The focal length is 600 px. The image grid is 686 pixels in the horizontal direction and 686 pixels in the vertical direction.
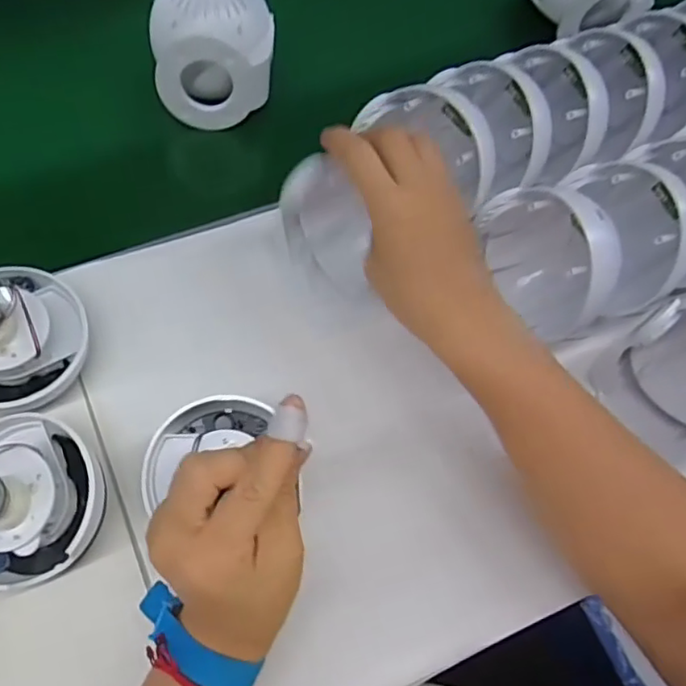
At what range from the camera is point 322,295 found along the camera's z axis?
0.480 metres

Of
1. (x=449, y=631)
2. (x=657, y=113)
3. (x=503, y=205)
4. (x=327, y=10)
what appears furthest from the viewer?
(x=327, y=10)

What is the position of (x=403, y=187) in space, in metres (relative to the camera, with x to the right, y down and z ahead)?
(0.033, -0.090, 0.372)

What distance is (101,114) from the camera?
2.549 ft

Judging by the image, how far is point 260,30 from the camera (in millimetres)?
534

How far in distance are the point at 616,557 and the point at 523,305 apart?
0.720 feet

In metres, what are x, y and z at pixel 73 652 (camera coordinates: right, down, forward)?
(-0.174, 0.199, 0.350)

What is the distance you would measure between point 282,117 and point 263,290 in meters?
0.402

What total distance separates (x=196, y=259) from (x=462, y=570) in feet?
1.023

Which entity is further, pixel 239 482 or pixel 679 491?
pixel 679 491

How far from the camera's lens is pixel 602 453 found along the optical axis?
0.374m

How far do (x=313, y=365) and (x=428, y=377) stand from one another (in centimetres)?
9.1

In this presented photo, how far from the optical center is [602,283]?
43.4cm

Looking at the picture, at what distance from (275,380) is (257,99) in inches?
9.91

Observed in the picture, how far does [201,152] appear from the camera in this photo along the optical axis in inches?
23.65

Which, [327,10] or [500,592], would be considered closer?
[500,592]

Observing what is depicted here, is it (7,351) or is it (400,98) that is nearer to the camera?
(7,351)

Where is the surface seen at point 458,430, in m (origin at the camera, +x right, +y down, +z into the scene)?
(0.083, 0.067, 0.456)

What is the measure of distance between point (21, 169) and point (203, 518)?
683 mm

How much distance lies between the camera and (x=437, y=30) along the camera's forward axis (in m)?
0.723

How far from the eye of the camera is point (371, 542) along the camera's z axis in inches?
17.99

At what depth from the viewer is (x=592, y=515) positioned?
373 mm

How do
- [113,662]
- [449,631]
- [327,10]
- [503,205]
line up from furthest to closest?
[327,10] → [503,205] → [449,631] → [113,662]
